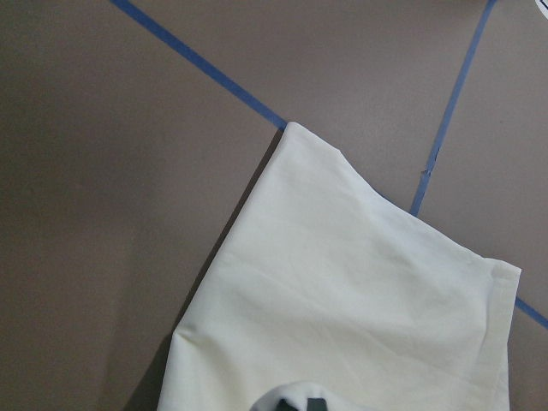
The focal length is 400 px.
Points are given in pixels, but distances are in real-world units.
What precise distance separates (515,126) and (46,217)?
0.512 meters

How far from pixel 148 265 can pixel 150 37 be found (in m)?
0.179

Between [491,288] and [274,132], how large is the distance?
0.923ft

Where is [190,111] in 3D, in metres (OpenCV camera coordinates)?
(-0.067, -0.077, 0.318)

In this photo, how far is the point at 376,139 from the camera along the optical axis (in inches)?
15.38

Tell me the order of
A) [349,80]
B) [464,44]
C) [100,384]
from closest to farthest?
[100,384] → [349,80] → [464,44]

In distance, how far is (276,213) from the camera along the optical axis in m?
0.331

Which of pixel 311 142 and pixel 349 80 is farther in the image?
pixel 349 80

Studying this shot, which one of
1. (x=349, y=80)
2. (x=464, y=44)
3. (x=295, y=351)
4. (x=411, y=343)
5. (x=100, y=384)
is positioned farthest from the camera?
(x=464, y=44)

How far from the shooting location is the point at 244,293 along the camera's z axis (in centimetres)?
30.8

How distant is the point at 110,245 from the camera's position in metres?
0.276

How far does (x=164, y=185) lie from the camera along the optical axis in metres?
0.299

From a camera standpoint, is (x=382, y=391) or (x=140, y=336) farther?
(x=382, y=391)

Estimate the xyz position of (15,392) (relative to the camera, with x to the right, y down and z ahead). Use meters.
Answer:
(-0.157, 0.112, 0.239)

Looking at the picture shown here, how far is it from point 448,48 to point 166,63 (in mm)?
329

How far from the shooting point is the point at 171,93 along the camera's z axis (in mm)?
314

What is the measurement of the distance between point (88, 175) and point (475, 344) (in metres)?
0.383

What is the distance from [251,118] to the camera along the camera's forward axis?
339 mm

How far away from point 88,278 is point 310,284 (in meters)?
0.169

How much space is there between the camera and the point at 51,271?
0.259m

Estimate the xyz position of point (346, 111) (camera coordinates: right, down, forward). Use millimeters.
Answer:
(69, -92, 381)

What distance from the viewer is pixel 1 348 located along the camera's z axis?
9.48 inches

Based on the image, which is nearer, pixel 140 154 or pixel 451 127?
pixel 140 154
